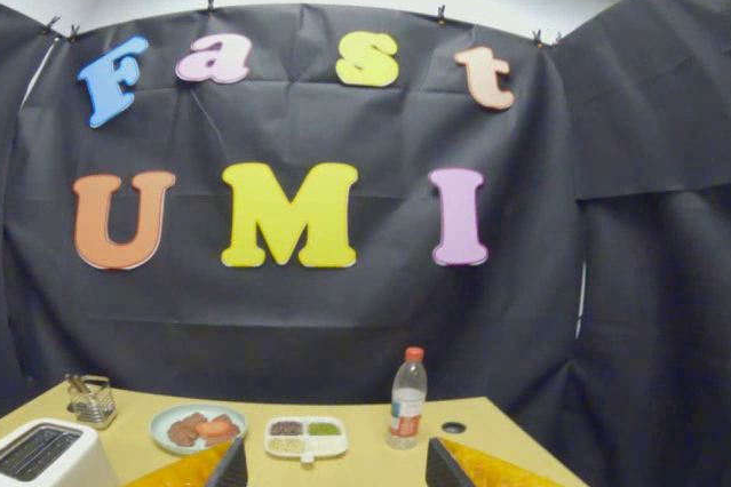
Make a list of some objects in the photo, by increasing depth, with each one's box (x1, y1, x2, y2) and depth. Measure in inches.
- white compartment tray: [264, 416, 349, 463], 23.9 in
- plastic bottle: [387, 348, 427, 449], 24.1 in
- blue letter: [78, 37, 149, 128], 31.4 in
- orange letter: [73, 171, 175, 270], 33.4 in
- pink letter: [175, 33, 253, 83], 34.0 in
- yellow letter: [335, 31, 399, 87], 35.9 in
- yellow letter: [221, 162, 358, 268], 37.0 in
- orange letter: [455, 46, 516, 110], 37.0 in
- pink letter: [428, 168, 487, 266], 38.0 in

